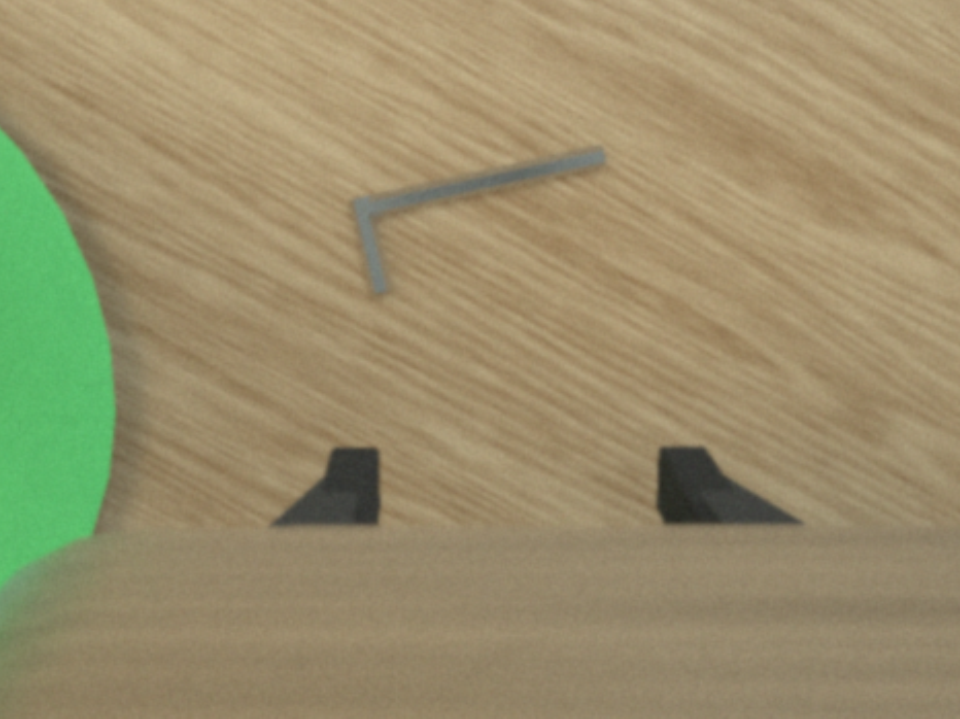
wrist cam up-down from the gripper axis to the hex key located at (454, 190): 1.6 cm up.
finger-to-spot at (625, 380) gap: 18.0 cm.
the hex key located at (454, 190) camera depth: 29.3 cm.
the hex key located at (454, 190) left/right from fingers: 0.6 cm left.
